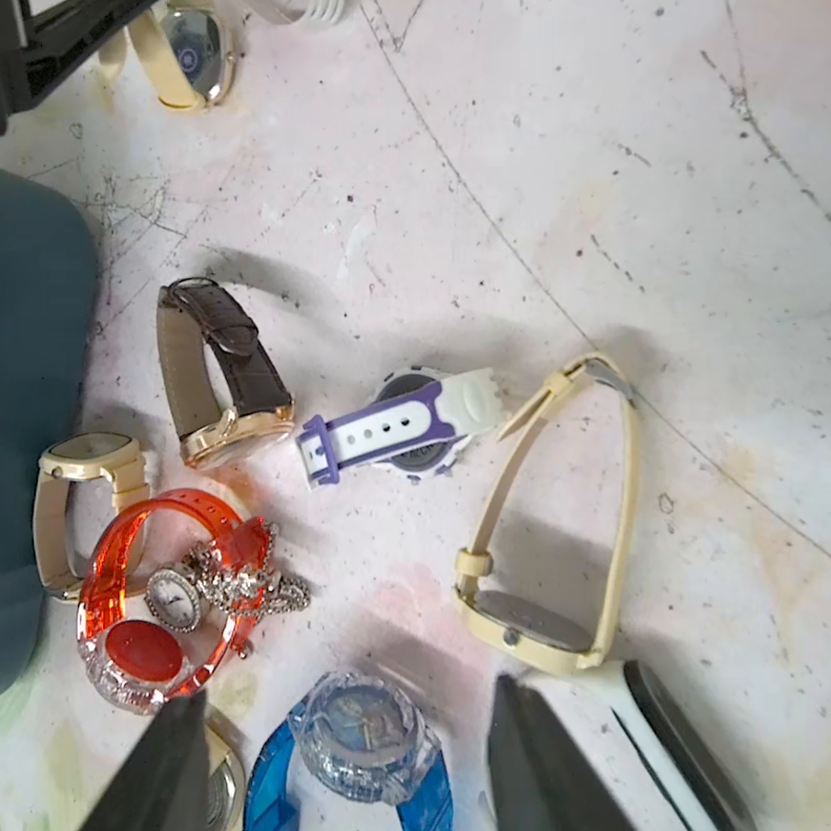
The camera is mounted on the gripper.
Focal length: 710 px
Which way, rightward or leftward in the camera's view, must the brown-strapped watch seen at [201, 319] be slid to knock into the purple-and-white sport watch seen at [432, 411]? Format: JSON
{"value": "rightward"}
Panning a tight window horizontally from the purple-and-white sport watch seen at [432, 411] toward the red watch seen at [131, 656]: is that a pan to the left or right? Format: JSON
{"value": "left"}
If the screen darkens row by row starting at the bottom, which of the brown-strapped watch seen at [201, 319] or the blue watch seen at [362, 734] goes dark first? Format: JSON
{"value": "the blue watch"}
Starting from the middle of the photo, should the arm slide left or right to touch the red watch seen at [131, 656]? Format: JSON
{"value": "left"}
